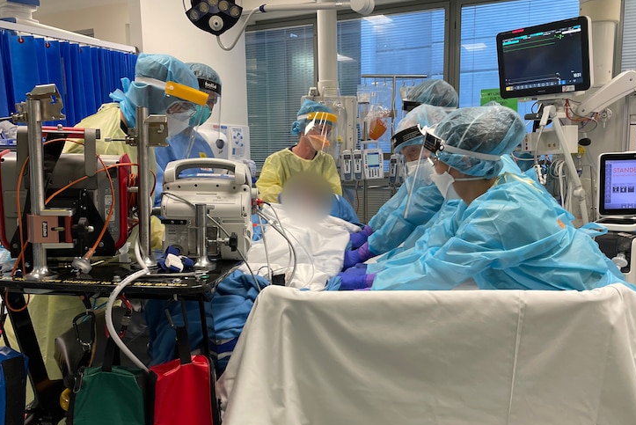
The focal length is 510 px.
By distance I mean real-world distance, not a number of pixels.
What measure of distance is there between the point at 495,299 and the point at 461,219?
32.5 inches

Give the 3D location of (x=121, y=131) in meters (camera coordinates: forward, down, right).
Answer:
(2.10, -0.33, -0.80)

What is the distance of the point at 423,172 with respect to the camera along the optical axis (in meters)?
2.46

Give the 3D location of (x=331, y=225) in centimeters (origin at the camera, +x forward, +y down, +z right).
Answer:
(284, 7, 8)

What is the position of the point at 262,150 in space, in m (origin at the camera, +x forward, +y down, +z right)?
(6.27, -0.77, -0.68)

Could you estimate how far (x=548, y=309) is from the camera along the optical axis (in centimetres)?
121

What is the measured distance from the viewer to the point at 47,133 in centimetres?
149

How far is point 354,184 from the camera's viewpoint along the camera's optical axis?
3.91 meters

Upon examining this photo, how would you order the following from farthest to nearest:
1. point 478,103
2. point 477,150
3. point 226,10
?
1. point 478,103
2. point 226,10
3. point 477,150

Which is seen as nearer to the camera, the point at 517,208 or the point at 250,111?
the point at 517,208

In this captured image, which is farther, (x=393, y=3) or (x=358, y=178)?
(x=393, y=3)

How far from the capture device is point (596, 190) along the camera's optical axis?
9.56 feet

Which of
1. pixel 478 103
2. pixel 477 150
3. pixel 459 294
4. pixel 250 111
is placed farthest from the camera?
pixel 250 111

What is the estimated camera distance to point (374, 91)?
4010 mm

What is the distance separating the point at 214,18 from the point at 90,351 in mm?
1756

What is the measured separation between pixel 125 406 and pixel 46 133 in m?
0.81

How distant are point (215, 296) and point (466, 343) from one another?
2.60ft

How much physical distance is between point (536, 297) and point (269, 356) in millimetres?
681

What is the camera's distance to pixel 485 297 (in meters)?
1.23

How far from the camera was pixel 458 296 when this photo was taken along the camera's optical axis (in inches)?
48.8

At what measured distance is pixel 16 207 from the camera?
1397 millimetres

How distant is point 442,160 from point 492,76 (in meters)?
3.45

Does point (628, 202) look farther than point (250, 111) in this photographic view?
No
